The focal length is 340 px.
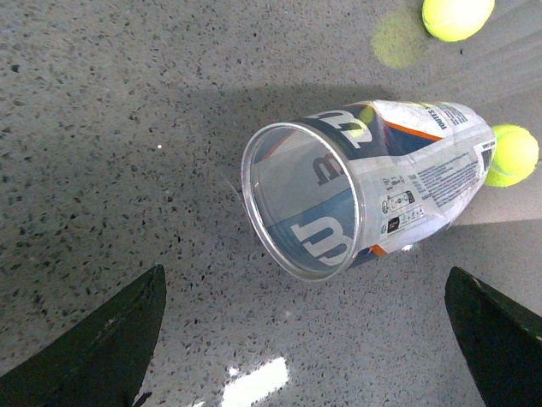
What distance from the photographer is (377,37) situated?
0.31m

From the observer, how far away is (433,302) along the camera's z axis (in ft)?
1.00

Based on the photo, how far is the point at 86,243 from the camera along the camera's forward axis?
0.13 meters

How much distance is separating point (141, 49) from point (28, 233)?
97 millimetres

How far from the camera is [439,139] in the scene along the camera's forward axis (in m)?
0.22

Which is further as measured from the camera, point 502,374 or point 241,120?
point 241,120

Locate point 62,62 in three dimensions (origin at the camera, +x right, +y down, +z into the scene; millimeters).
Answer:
(-85, -57, 139)

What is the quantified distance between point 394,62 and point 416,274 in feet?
0.65

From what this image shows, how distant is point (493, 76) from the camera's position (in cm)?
52.2

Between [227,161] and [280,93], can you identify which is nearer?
[227,161]

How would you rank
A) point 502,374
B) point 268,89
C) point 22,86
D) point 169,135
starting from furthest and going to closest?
1. point 268,89
2. point 169,135
3. point 22,86
4. point 502,374

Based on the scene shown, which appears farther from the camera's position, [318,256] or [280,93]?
[280,93]

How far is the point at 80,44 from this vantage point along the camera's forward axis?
0.474 feet

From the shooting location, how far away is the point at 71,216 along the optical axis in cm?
13.2

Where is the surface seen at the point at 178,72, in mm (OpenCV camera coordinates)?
(-47, -66, 173)

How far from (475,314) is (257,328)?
117 mm

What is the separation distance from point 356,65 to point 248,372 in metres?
0.24

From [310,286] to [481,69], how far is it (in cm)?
46.5

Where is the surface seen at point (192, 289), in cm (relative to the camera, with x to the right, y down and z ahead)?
(-3.7, 4.0, 15.9)

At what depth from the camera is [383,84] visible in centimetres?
30.5

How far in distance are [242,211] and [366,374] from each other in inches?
5.74

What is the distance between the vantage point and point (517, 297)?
0.45m

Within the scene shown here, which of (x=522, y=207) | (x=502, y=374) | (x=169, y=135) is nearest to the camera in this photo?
(x=502, y=374)
